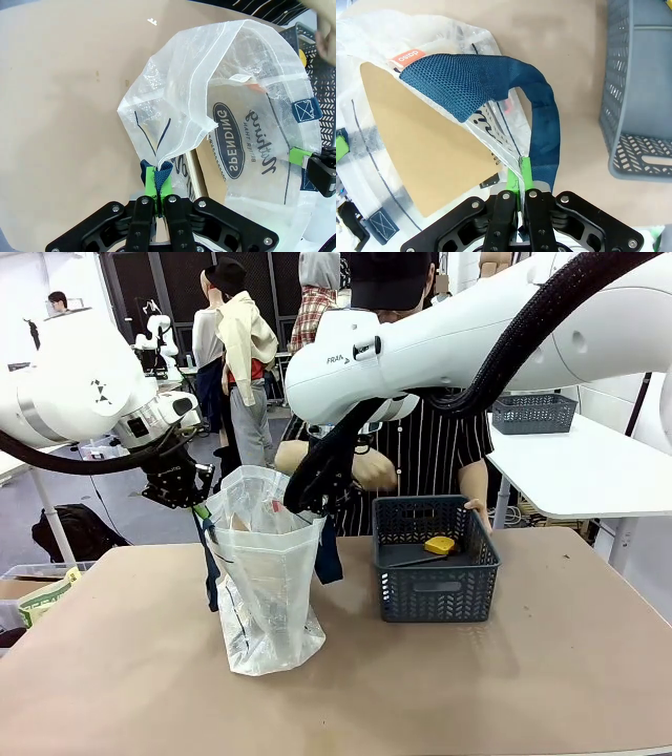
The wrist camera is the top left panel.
Operator: What depth does the camera see the spot at [23, 189] at?
[A] 1098 millimeters
[B] 577 millimeters
[C] 304 millimeters
[D] 2088 millimeters
Robot: C
Operator: Report the depth value at the spot at [45, 23].
[A] 268 millimeters
[B] 1085 millimeters
[C] 681 millimeters
[D] 427 millimeters
Robot: A
Operator: How far back from the lens is the spot at [255, 228]?
[A] 81 millimeters
[B] 145 millimeters
Robot: A
Operator: Estimate the real-world distance between the spot at [255, 228] and the spot at [124, 177].
[A] 180 millimeters
[B] 573 millimeters
[C] 321 millimeters
Robot: C
Operator: Find the distance between the spot at [16, 215] and the camera.
[A] 302 millimeters
[B] 127 millimeters
[C] 196 millimeters
[D] 465 millimeters
Robot: A
Operator: How far is the spot at [16, 215] from the spot at [92, 191]?
[A] 123 millimeters
[B] 648 millimeters
[C] 373 millimeters
[D] 214 millimeters
Robot: D
